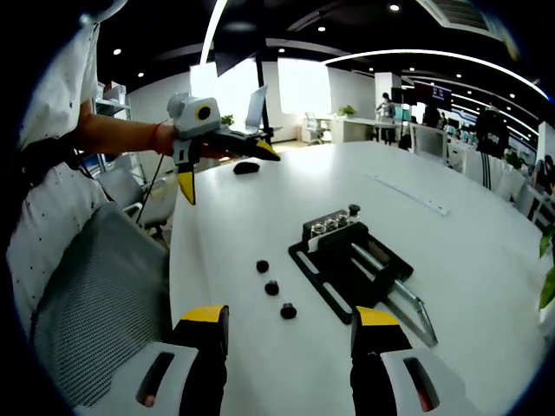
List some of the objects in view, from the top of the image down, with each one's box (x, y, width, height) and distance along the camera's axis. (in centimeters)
computer monitor: [245, 86, 22, 45], 88.6 cm
green potted plant: [338, 105, 18, 12], 377.9 cm
green potted plant: [221, 114, 13, 12], 285.4 cm
white office desk: [330, 117, 71, 27], 350.2 cm
white plastic strip: [364, 172, 84, 44], 35.3 cm
small black knob: [349, 204, 12, 12], 26.1 cm
small black knob: [256, 260, 13, 13], 25.4 cm
small black knob: [264, 281, 15, 15], 21.9 cm
small black knob: [280, 303, 17, 17], 19.0 cm

